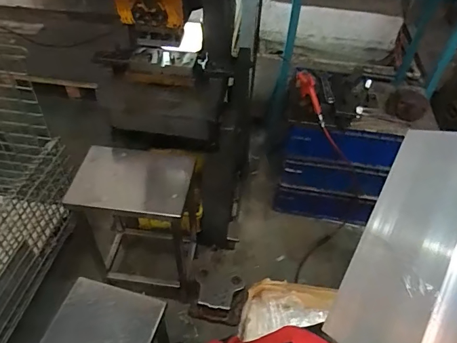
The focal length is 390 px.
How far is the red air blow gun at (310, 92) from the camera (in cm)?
130.1
